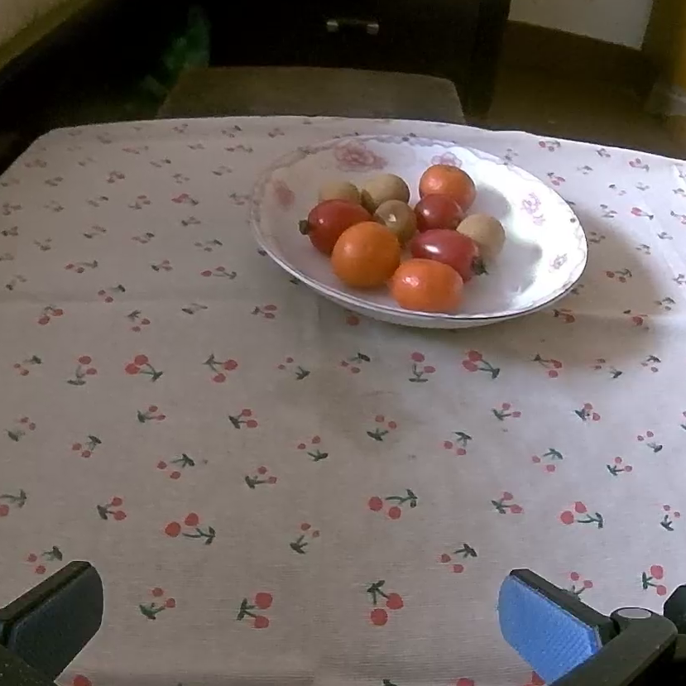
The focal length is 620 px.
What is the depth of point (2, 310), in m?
0.31
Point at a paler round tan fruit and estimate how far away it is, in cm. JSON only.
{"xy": [391, 214], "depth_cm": 32.1}
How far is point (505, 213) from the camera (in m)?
0.35
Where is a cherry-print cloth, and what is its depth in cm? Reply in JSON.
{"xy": [304, 494], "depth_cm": 24.7}
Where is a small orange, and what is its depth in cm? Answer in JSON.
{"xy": [364, 259], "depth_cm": 29.2}
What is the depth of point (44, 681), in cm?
7.5
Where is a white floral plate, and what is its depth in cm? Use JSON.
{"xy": [544, 255], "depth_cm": 32.2}
